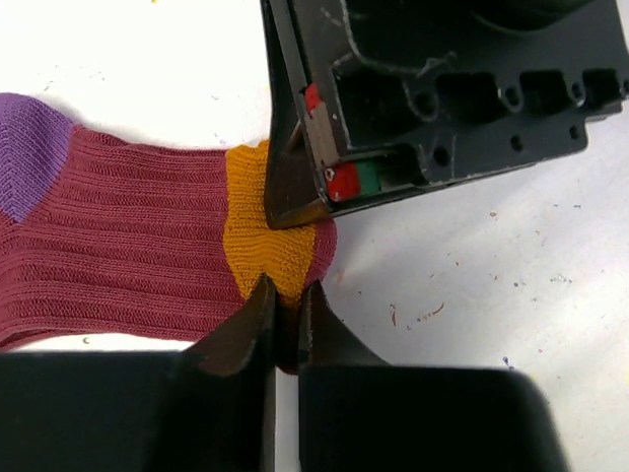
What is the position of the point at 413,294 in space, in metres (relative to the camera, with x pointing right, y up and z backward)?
(0.042, -0.025, -0.167)

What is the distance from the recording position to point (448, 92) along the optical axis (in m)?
0.066

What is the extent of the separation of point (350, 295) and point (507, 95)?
0.360 ft

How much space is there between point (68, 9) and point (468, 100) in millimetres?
193

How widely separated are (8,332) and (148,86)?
11.3cm

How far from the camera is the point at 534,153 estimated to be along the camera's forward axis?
0.253 feet

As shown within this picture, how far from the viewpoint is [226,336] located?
0.088 metres

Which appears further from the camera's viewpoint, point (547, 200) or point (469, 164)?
point (547, 200)

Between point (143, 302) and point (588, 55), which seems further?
point (143, 302)

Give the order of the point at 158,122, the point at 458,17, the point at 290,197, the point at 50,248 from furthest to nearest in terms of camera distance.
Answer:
1. the point at 158,122
2. the point at 50,248
3. the point at 290,197
4. the point at 458,17

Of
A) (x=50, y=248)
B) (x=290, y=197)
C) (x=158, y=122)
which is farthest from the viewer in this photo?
(x=158, y=122)

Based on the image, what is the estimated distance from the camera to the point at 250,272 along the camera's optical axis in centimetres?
14.9

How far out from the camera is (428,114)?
0.060 m

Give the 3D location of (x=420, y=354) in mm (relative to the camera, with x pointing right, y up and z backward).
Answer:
(44, -49, -163)

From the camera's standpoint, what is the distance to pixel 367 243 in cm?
17.0

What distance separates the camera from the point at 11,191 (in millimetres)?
152

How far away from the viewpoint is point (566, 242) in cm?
17.6

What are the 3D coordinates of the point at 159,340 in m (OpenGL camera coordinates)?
(-0.062, -0.042, -0.157)

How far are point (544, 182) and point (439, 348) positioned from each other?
9.0cm

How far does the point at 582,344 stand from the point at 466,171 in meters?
0.146

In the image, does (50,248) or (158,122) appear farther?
(158,122)

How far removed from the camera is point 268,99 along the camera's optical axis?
17.7 cm

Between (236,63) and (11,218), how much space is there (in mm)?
113
